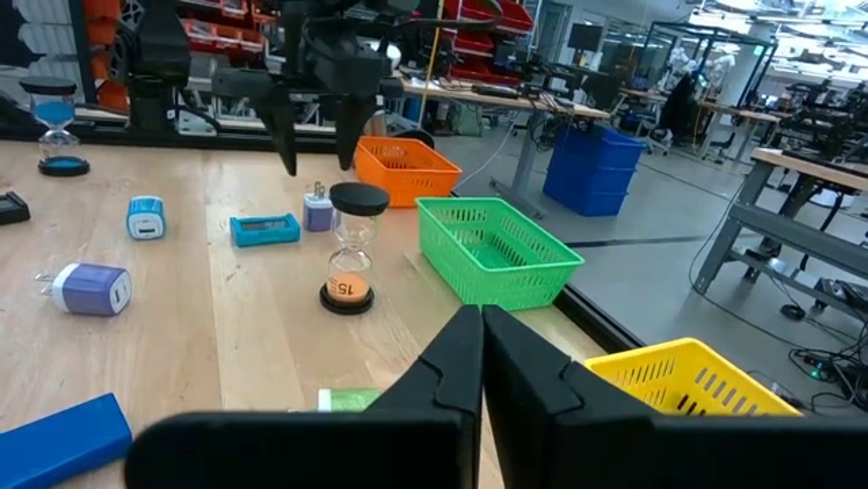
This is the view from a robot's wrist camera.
Measured against the black cap at (360,198), the blue rectangle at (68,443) falls to the left in the image.
Along the image's vertical axis, the black cap at (360,198) is displaced from the blue rectangle in this direction: up.
Camera depth of the blue rectangle relative to the black cap at (360,198): closer.
